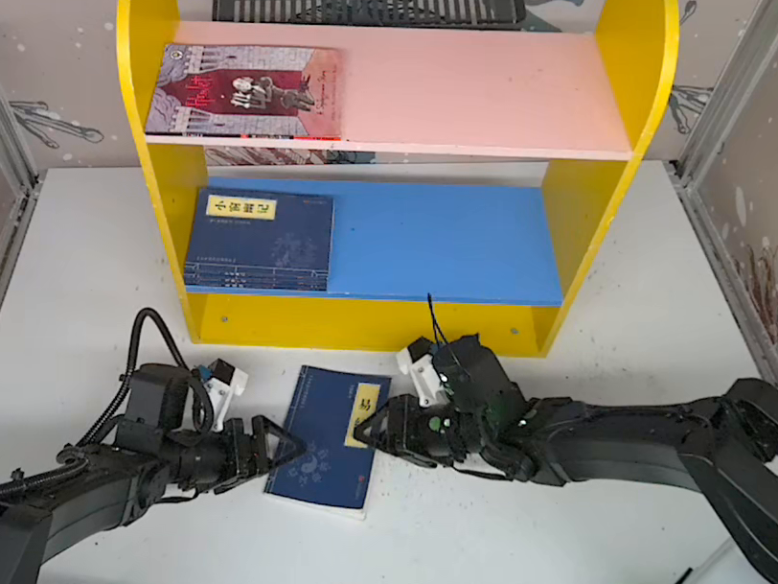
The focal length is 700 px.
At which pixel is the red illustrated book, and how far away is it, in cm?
(203, 89), 73.3 cm
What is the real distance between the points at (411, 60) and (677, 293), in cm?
60.4
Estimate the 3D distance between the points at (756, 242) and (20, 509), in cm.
108.2
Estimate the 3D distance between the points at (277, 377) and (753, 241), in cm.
76.8
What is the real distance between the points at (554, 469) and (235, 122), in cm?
45.6
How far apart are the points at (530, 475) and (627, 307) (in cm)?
48.0
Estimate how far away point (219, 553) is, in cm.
83.3
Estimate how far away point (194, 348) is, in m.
1.001
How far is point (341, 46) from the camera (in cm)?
78.0
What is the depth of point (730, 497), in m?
0.465
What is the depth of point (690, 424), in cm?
52.1
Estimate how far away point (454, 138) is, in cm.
69.4
